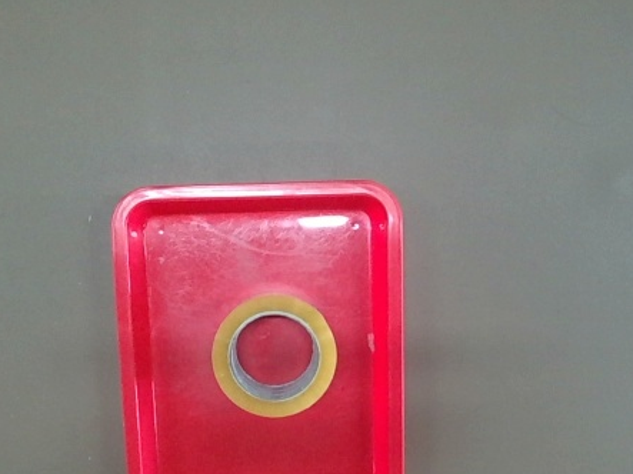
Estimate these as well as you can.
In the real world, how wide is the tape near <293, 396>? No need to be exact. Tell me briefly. roughly 4 inches
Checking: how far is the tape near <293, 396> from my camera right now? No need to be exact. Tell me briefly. 20 inches, roughly.
